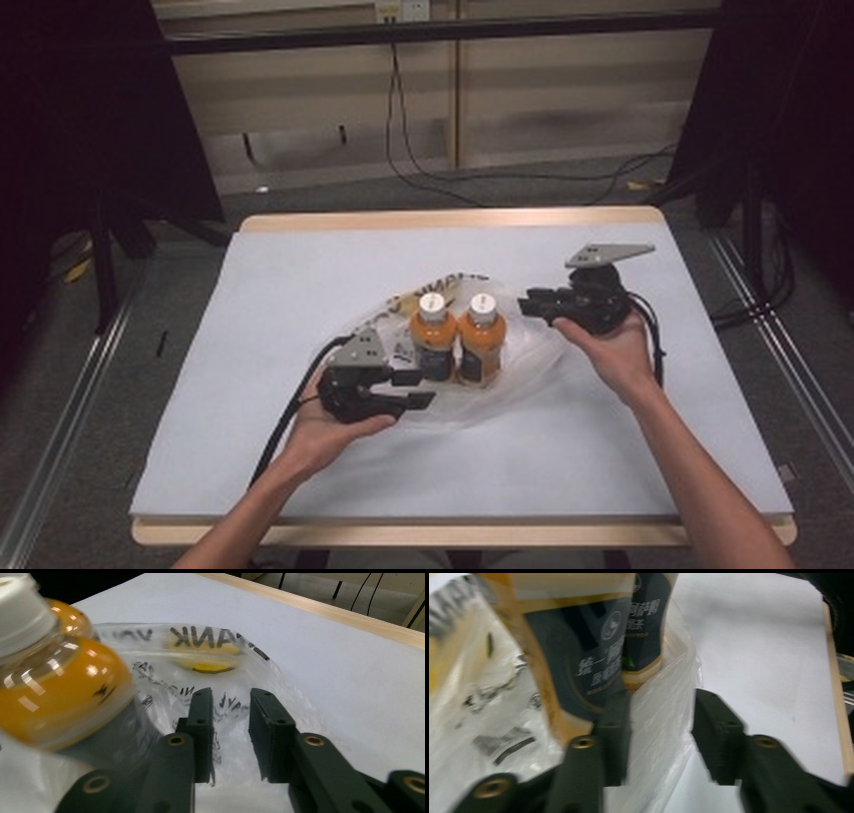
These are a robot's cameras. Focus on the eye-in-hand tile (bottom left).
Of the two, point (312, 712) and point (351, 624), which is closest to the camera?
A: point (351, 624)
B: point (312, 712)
B
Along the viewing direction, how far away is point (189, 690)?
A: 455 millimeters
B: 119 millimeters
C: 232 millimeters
C
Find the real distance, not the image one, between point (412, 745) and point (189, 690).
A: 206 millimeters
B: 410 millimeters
A
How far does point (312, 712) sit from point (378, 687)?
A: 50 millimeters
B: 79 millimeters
B
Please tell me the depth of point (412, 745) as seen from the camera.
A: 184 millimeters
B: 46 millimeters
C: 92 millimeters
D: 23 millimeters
A
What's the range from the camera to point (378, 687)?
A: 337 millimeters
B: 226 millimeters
B
